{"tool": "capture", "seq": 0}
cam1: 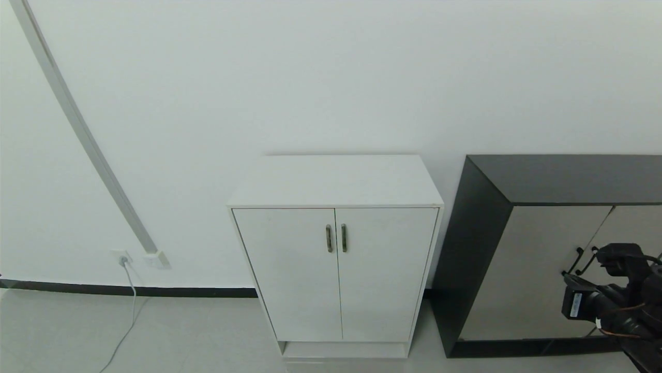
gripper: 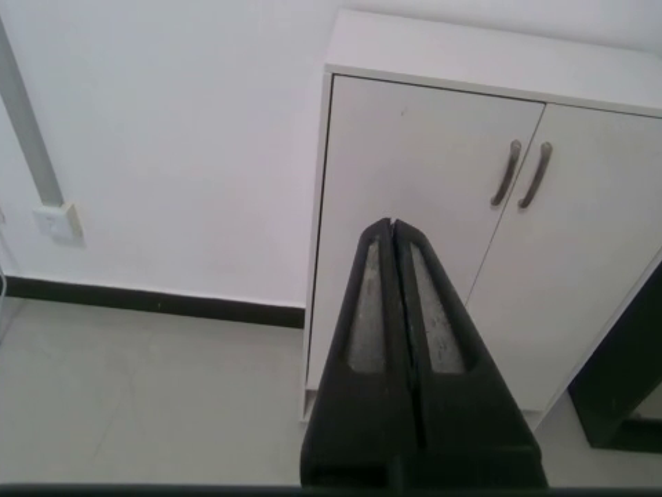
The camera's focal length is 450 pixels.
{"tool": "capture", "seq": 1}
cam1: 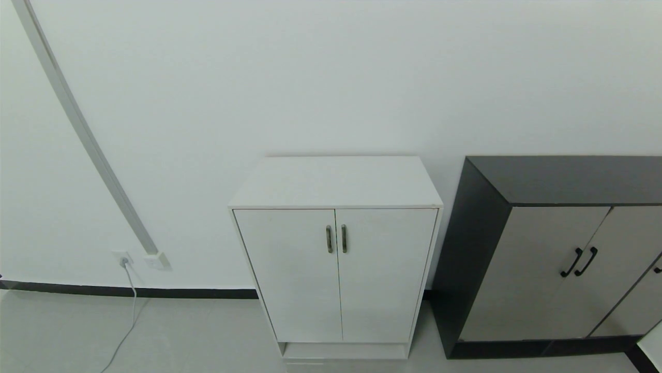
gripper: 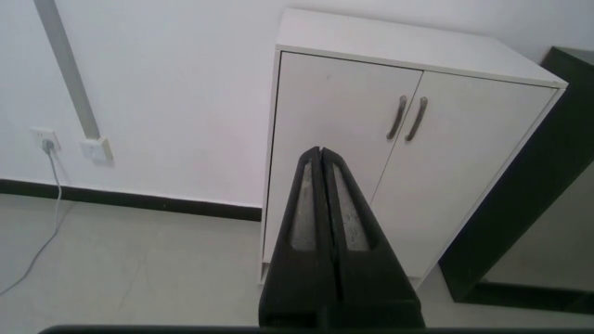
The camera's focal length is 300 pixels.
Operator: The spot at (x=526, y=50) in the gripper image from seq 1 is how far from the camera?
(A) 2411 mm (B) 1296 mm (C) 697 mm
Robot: (C)
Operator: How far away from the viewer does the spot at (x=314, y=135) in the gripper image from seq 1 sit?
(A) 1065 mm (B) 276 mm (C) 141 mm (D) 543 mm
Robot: (D)
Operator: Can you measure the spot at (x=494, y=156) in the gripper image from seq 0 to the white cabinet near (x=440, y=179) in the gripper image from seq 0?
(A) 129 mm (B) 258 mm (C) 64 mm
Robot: (C)
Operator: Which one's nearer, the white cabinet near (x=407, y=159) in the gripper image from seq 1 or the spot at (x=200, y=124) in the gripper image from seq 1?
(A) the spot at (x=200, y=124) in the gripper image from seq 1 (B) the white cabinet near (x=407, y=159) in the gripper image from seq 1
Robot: (B)
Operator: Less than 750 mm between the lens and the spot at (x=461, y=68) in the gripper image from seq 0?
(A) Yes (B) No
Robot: (A)
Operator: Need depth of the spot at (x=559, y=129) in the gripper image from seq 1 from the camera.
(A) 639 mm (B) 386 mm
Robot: (A)
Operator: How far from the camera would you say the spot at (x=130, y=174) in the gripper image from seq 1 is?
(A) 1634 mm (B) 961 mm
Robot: (B)
